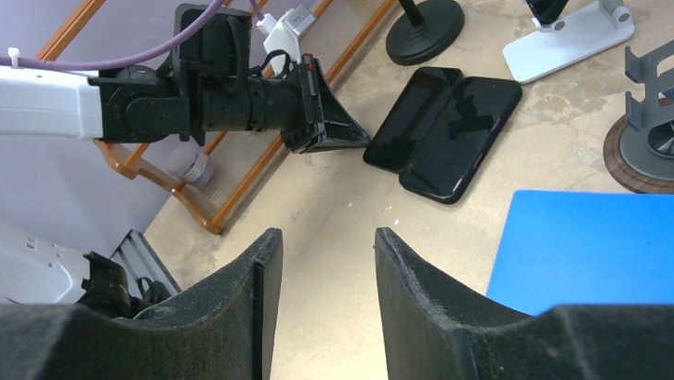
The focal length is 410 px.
**Describe the black glossy smartphone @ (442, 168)'s position with the gripper's fingertips as the reference point: three values x, y, z in cm, camera axes x right, y forward, z up.**
(11.4, 26.5, 4.2)

